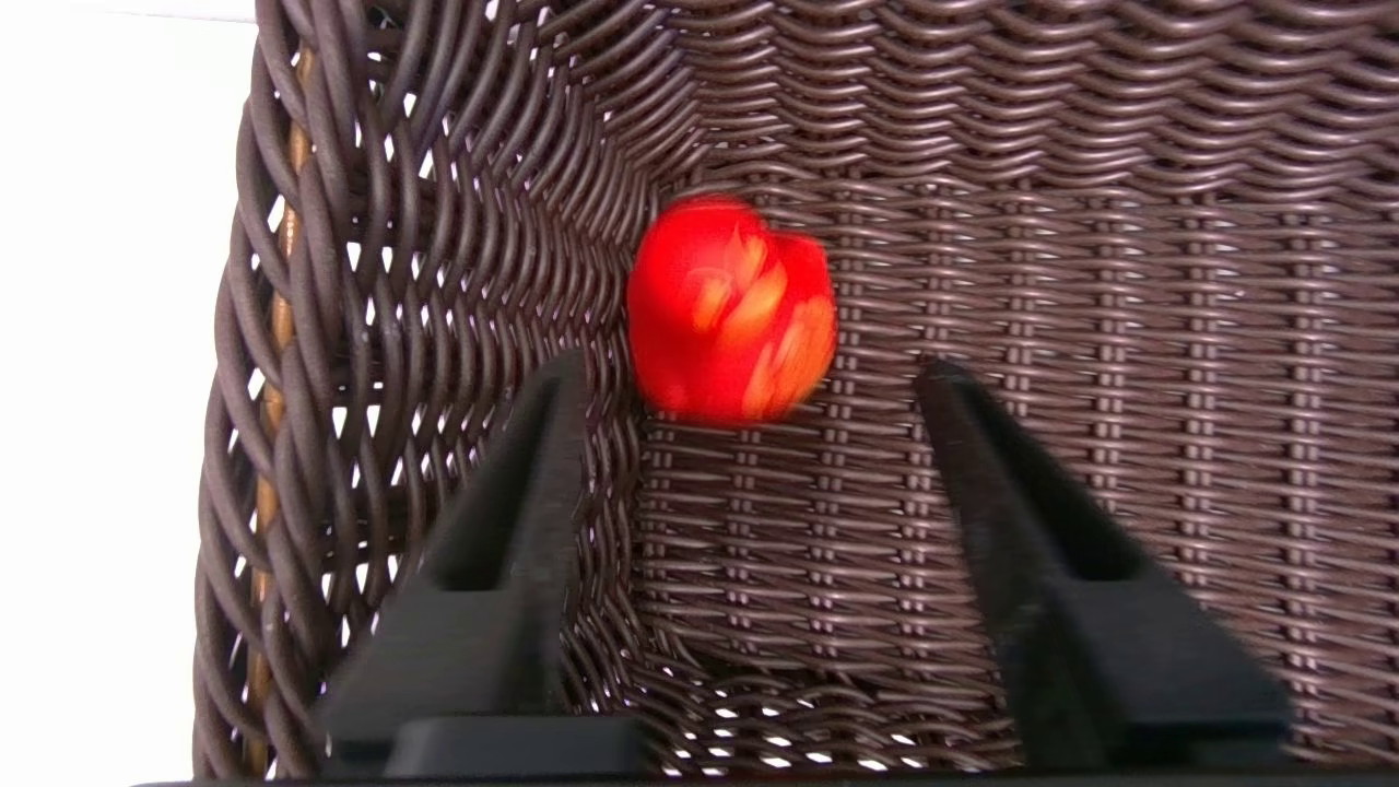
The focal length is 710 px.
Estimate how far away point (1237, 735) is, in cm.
6.9
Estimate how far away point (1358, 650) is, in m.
0.158
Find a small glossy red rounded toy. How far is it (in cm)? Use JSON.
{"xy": [730, 298], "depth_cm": 14.9}
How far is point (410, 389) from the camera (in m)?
0.108
